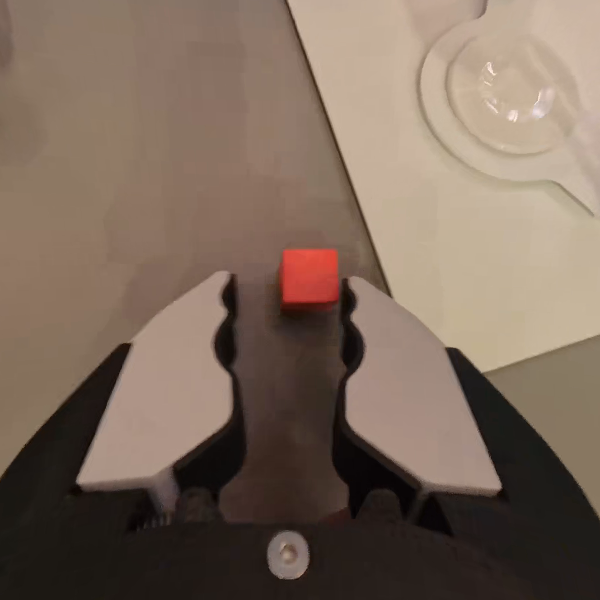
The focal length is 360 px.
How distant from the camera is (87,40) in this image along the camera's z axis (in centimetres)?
16.3

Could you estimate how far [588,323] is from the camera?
0.524 feet

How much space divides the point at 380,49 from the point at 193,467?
7.70 inches

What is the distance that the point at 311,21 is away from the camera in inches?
6.87

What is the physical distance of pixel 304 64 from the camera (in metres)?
0.17

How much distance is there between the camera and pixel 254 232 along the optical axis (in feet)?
0.51

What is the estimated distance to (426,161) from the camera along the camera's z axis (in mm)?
166

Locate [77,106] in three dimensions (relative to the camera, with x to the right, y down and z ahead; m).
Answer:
(-0.098, -0.085, 0.156)

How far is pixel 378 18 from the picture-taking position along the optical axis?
0.18 meters

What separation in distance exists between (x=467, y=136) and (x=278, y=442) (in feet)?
0.51

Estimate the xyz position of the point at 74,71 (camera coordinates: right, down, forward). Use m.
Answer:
(-0.101, -0.103, 0.159)

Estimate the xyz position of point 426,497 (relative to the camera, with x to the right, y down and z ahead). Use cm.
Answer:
(2.2, 3.4, 6.3)

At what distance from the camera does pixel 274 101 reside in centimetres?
16.8

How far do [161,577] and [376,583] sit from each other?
2.8 cm

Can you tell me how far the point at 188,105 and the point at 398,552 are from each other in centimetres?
17.8

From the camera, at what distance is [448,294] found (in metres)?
0.16
